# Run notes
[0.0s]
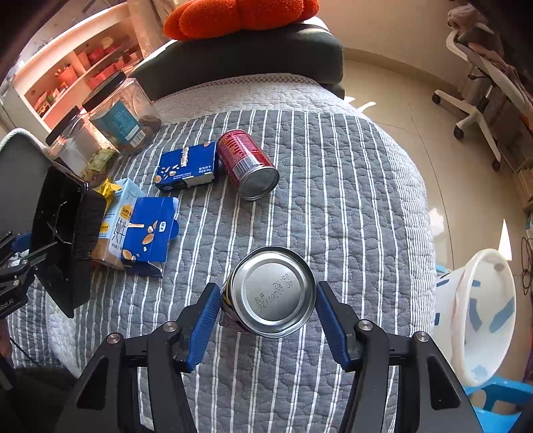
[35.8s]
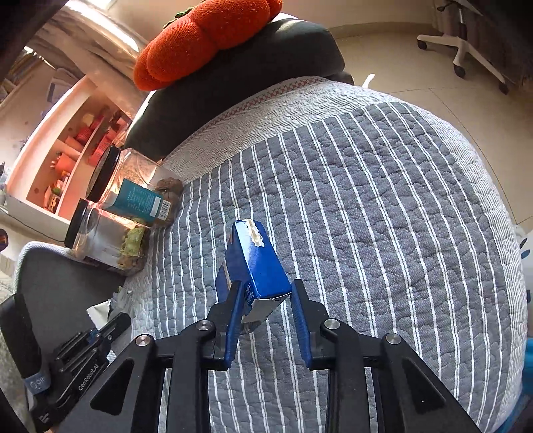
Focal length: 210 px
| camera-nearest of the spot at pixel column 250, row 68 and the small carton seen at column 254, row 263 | small carton seen at column 254, row 263 |
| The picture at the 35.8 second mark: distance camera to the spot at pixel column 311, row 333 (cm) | 7.3 |
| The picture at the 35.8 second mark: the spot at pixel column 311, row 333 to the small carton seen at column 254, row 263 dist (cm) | 5.6 |
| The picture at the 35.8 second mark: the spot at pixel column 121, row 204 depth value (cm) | 24.0 |
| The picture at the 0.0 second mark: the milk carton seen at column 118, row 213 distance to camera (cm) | 21.3 |
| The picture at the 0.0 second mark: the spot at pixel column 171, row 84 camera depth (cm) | 37.5 |
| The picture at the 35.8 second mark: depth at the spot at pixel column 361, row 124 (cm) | 22.2 |
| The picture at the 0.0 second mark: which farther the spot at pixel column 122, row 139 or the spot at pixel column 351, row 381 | spot at pixel column 122, row 139 |
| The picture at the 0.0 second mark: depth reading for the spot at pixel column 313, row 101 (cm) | 29.9 |
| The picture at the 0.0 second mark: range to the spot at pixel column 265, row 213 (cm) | 24.2 |
